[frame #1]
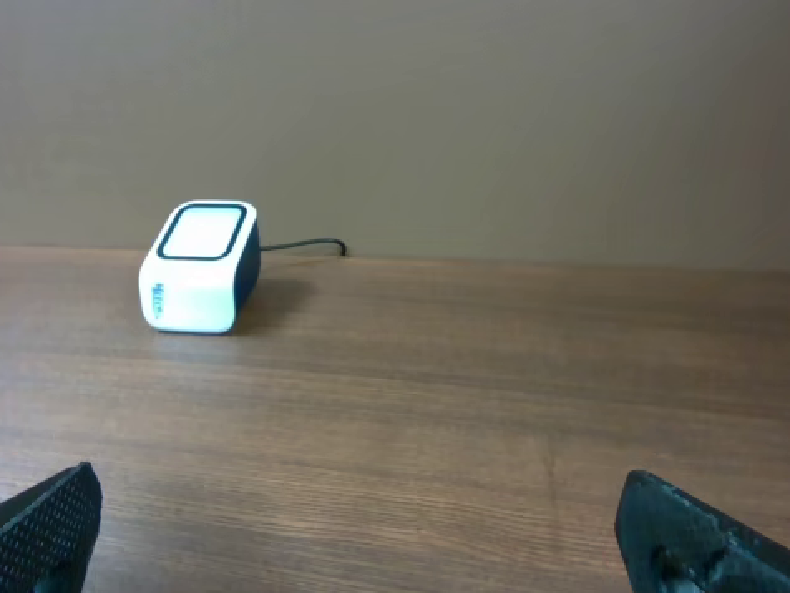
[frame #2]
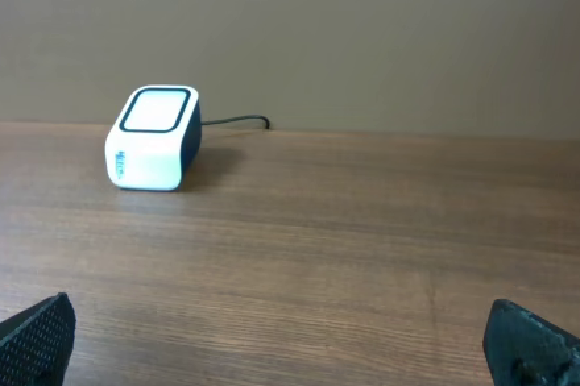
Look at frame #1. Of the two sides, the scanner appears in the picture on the left.
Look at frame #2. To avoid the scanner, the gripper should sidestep right.
